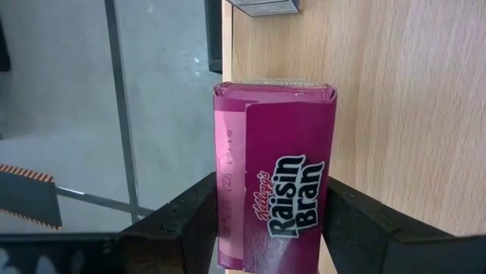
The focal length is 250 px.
Up or down from the gripper's aim in the wrist cam: how far to the pink Raisin Bran cereal box at <277, 175>?
It's 0.018 m up.
